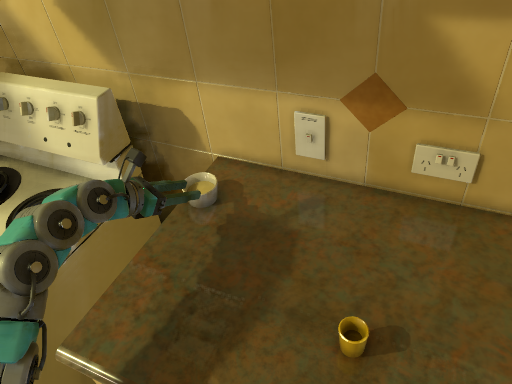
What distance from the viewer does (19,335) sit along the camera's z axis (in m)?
0.53

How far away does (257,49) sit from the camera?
0.84 meters

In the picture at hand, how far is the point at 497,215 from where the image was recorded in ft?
2.75

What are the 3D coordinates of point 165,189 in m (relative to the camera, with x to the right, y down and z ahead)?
(-0.184, -0.005, 0.835)

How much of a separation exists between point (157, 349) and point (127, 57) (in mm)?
691

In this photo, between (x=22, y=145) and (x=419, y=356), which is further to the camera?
(x=22, y=145)

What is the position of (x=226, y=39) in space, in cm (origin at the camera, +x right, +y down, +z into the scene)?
(-6.2, -31.8, 85.6)

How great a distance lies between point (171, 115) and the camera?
1073 millimetres

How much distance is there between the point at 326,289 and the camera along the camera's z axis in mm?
749

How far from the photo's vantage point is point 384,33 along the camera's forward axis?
71.4 cm

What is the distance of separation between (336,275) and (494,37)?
0.47 m

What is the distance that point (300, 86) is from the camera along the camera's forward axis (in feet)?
2.80

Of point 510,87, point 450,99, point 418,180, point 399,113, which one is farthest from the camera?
point 418,180

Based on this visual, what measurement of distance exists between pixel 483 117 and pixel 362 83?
0.22 meters

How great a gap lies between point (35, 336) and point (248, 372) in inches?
12.39

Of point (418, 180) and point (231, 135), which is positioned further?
point (231, 135)

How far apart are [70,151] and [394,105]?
0.74m

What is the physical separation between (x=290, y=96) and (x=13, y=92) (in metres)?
0.69

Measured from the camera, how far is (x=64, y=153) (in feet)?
3.30

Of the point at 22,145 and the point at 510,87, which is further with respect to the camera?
the point at 22,145

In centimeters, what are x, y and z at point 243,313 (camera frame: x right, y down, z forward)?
(-2.2, 21.6, 72.9)

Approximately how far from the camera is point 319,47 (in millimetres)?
781

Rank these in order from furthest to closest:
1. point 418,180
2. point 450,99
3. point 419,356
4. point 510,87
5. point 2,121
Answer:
point 2,121
point 418,180
point 450,99
point 510,87
point 419,356
